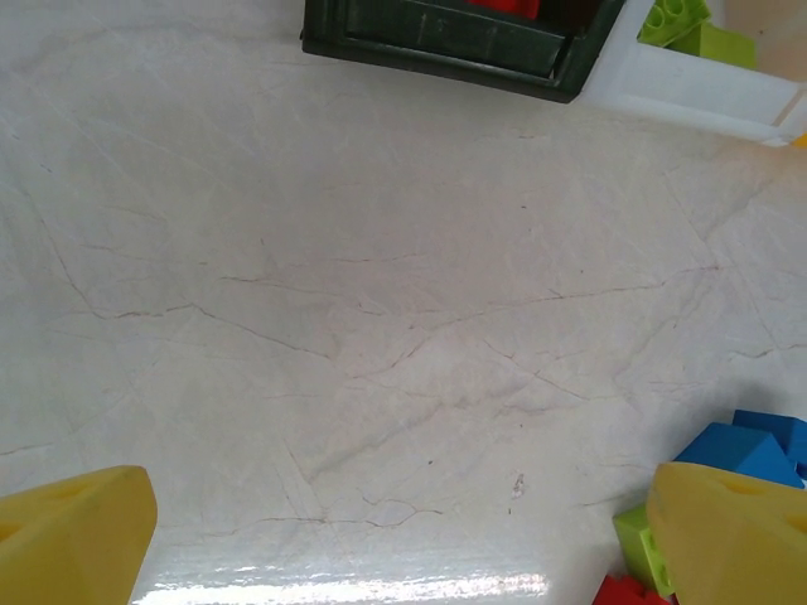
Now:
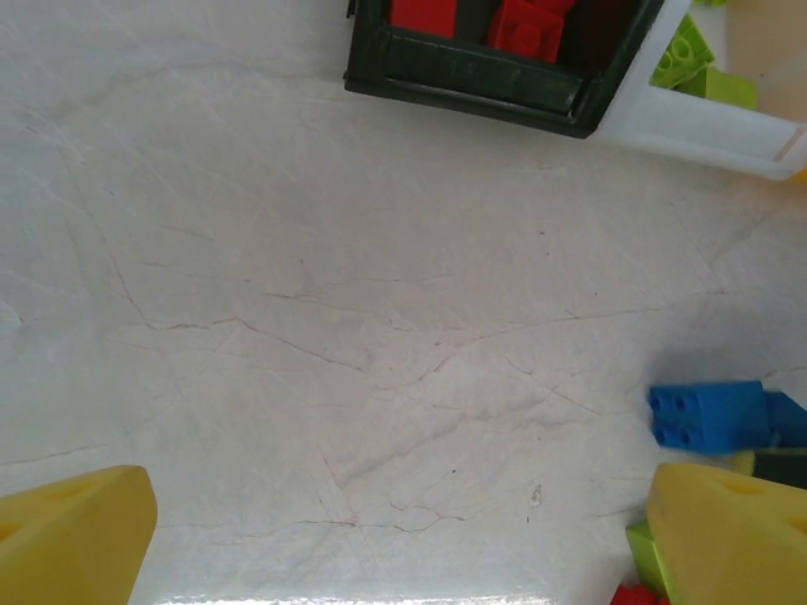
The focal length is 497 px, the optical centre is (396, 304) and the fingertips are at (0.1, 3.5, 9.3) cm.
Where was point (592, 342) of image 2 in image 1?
[578, 323]
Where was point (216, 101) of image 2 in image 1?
[163, 67]
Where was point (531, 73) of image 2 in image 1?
[508, 31]
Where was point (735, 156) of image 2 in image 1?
[731, 121]
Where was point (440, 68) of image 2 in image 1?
[408, 26]
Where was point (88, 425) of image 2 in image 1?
[31, 422]
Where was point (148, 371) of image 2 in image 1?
[96, 363]
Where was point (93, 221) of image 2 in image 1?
[30, 201]
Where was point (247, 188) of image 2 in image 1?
[201, 163]
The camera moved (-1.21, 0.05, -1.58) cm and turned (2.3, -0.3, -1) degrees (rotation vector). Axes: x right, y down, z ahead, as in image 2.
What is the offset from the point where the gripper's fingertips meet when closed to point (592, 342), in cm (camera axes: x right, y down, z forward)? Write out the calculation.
Match in image 1: (578, 323)
Lens distortion: small, but the parallax is too slight for a reliable depth
Estimated depth: about 25.5 cm
Right of the camera = (x - centre x) * depth / focal length = (592 - 396) * 25.5 / 497 = 10.1 cm
Down from the camera = (y - centre y) * depth / focal length = (342 - 304) * 25.5 / 497 = 1.9 cm
Offset = (right, down, depth) - fingertips = (10.1, 1.9, 25.5) - (0.1, 3.5, 9.3) = (10.0, -1.6, 16.2) cm
Would closing now pinch that exact spot? no
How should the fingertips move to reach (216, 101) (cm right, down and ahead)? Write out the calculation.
Match in image 1: (163, 67)
Lens distortion: small
Without the rotation = (163, 67) rotated by (-2.3, 0.3, 1) degrees = (174, 88)
Shift in x = 174 - 216 = -42 px
Pixels from centre = 174 - 396 = -222 px
Depth = (focal length * move right - pixels from centre * move ahead) / shift = (497 * (-1.21) - (-222) * (-1.58)) / (-42) = (-601.37 - 350.76) / (-42) = -952.13 / (-42) = 22.7 cm
Right of the camera: about -8.3 cm
Down from the camera: about -9.4 cm
Offset = (right, down, depth) - fingertips = (-8.3, -9.4, 22.7) - (0.1, 3.5, 9.3) = (-8.4, -12.9, 13.4) cm
Would closing now pinch that exact spot? no
